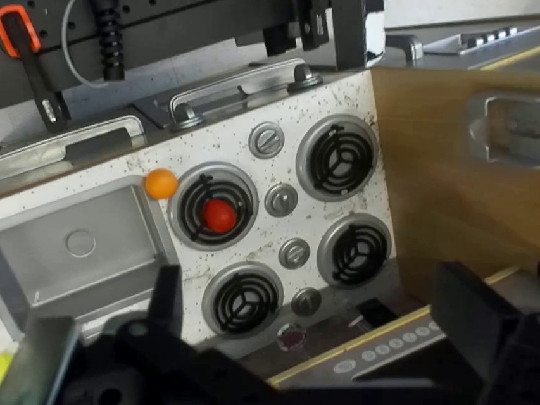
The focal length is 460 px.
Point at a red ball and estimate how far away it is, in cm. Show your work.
Position in the image: (220, 212)
Endpoints: (220, 200), (220, 233)
Apparent size = 233 - 200 = 33 px
Physical size ≈ 4.6 cm
Distance = focal length × physical size / apparent size = 460 × 4.6 / 33 = 64.1 cm
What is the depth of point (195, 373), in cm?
9.0
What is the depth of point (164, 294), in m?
0.13
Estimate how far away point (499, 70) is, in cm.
47.5
